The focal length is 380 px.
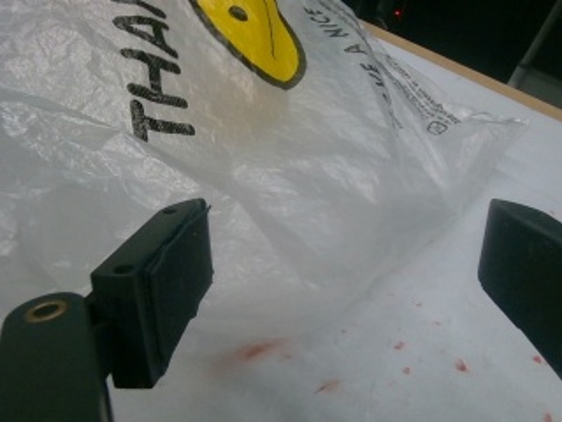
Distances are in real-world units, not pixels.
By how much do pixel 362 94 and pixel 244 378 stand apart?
0.228 m

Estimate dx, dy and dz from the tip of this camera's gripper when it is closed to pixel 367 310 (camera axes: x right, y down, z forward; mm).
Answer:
(19, 37, 55)

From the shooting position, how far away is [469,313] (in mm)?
171

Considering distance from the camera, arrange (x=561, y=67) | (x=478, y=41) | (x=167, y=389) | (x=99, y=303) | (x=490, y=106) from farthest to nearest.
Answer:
(x=478, y=41) > (x=561, y=67) > (x=490, y=106) > (x=167, y=389) > (x=99, y=303)

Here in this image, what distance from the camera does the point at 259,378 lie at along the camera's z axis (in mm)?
138

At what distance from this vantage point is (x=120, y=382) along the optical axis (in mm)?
71

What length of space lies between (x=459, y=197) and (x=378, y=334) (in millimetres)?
122

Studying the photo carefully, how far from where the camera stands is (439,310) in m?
0.171

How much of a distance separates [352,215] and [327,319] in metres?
0.069

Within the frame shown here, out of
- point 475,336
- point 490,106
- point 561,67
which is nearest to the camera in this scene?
point 475,336

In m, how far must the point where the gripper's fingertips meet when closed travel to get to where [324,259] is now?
0.075

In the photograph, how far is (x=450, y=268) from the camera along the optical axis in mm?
191

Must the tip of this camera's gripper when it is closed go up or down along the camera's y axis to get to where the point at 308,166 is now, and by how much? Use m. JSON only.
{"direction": "up", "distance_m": 0.034}

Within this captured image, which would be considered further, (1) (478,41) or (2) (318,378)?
(1) (478,41)

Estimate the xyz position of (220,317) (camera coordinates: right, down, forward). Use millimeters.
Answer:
(-23, 42, 154)

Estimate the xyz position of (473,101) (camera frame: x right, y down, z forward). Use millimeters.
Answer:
(187, -107, 354)

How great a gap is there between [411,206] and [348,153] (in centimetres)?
5.6

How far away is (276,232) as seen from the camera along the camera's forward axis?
0.192m

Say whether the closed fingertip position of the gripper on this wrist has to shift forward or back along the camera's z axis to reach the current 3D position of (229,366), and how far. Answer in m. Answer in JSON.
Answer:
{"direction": "forward", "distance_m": 0.029}

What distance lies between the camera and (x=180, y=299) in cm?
8.1

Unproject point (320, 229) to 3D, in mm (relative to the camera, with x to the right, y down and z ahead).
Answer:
(21, 10, 199)

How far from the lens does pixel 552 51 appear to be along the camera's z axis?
1320 mm

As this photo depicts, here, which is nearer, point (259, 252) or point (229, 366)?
point (229, 366)

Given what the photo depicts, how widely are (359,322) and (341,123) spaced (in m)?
0.155

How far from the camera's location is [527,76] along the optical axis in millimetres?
1416

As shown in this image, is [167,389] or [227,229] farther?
[227,229]

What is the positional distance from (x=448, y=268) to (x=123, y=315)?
6.60 inches
